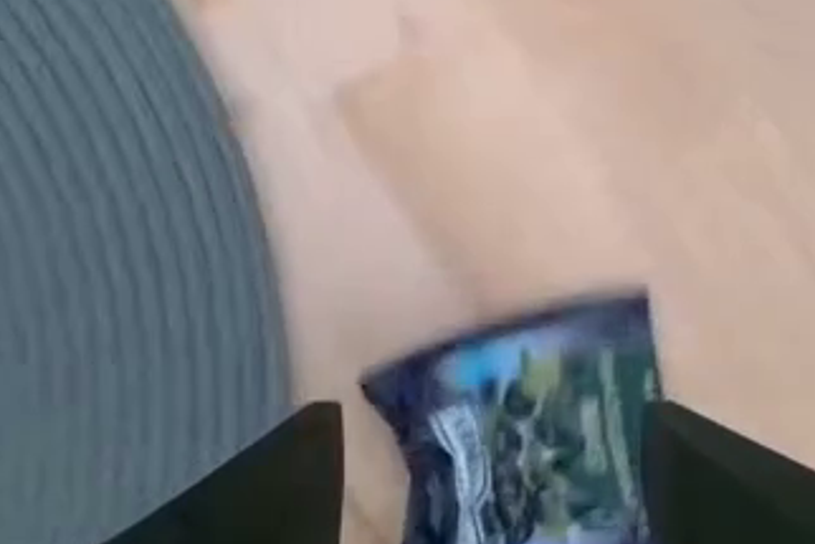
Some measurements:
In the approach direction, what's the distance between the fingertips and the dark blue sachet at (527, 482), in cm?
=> 6.5
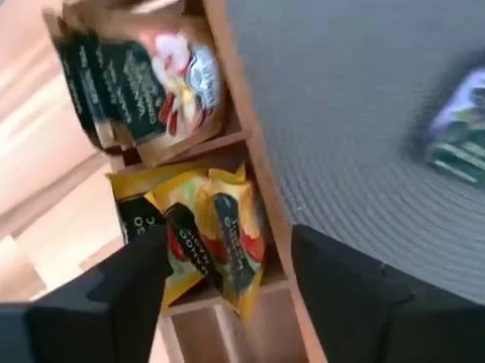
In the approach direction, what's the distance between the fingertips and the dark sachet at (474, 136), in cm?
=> 8.9
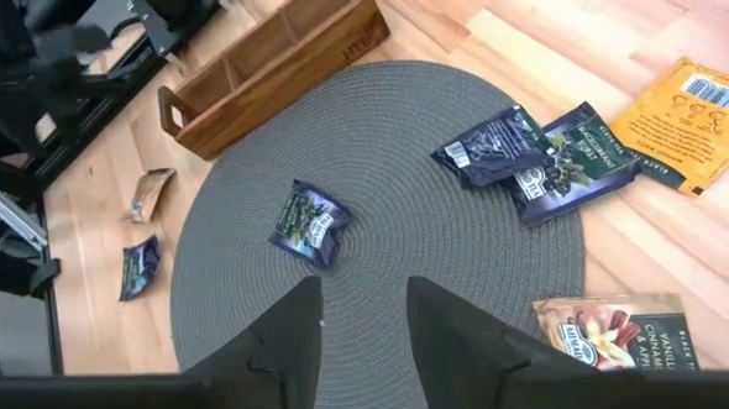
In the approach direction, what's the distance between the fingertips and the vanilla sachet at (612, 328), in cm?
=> 10.0
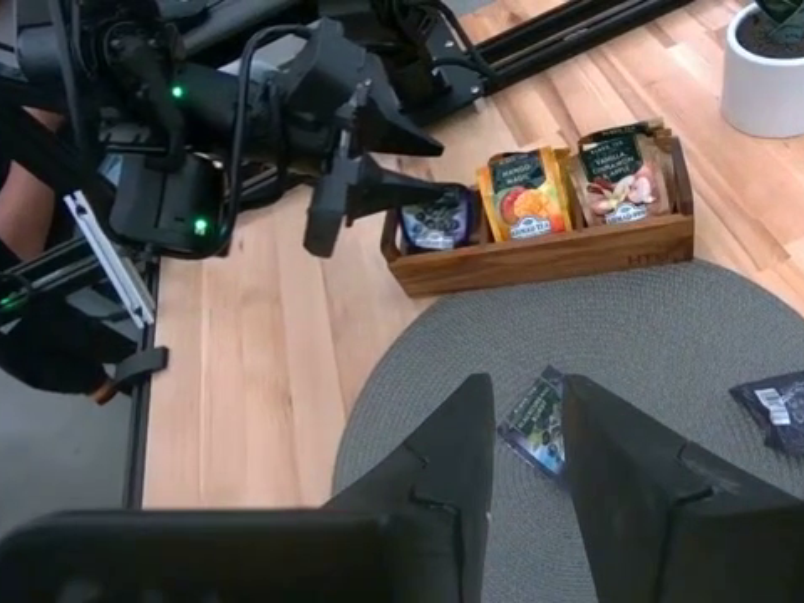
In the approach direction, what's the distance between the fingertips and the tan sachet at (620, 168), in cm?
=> 32.2
